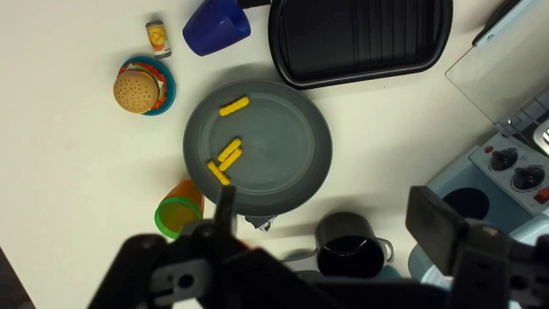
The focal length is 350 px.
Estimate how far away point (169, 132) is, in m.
0.630
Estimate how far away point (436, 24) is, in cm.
50.7
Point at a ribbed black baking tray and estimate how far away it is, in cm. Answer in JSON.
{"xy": [320, 29], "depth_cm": 54.0}
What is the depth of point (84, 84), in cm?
60.3
